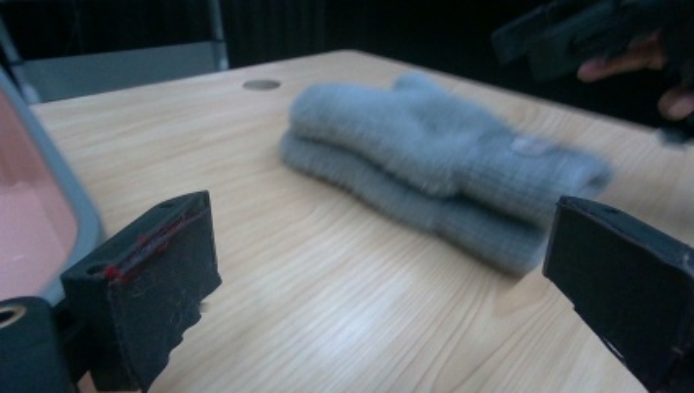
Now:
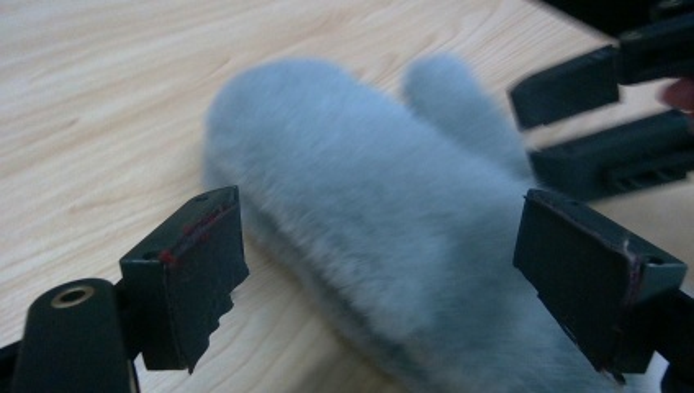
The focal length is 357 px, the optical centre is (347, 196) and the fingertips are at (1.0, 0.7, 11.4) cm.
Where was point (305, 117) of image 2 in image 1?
[344, 91]
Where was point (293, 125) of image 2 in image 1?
[340, 94]
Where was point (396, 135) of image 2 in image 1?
[389, 96]
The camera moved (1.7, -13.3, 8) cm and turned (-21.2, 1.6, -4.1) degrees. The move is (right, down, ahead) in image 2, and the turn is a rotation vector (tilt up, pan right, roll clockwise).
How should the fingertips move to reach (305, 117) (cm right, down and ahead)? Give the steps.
Same point in image 1: (344, 91)
Lens distortion: small
With the camera's turn undone = (344, 91) rotated by (21.2, -1.6, 4.1) degrees = (347, -79)
Shift in y = -79 - 117 = -196 px
Pixels from centre = -79 - 196 = -275 px
Depth = (focal length × move down - pixels from centre × move ahead) / shift = (357 × (-13.3) - (-275) × 8) / (-196) = (-4748.1 - (-2200)) / (-196) = -2548.1 / (-196) = 13.0 cm
Right of the camera = (x - centre x) × depth / focal length = (305 - 347) × 13.0 / 357 = -1.5 cm
Down from the camera = (y - centre y) × depth / focal length = (117 - 196) × 13.0 / 357 = -2.9 cm
From the fingertips = (right, down, depth) - fingertips = (-1.5, -2.9, 13.0) - (1.0, 0.7, 11.4) = (-2.5, -3.6, 1.6) cm
Between the fingers? no
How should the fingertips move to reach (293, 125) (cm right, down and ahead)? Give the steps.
Same point in image 1: (340, 94)
Lens distortion: small
With the camera's turn undone = (340, 94) rotated by (21.2, -1.6, 4.1) degrees = (342, -75)
Shift in y = -75 - 125 = -200 px
Pixels from centre = -75 - 196 = -271 px
Depth = (focal length × move down - pixels from centre × move ahead) / shift = (357 × (-13.3) - (-271) × 8) / (-200) = (-4748.1 - (-2168)) / (-200) = -2580.1 / (-200) = 12.9 cm
Right of the camera = (x - centre x) × depth / focal length = (293 - 347) × 12.9 / 357 = -2.0 cm
Down from the camera = (y - centre y) × depth / focal length = (125 - 196) × 12.9 / 357 = -2.6 cm
From the fingertips = (right, down, depth) - fingertips = (-2.0, -2.6, 12.9) - (1.0, 0.7, 11.4) = (-3.0, -3.3, 1.5) cm
Between the fingers? no
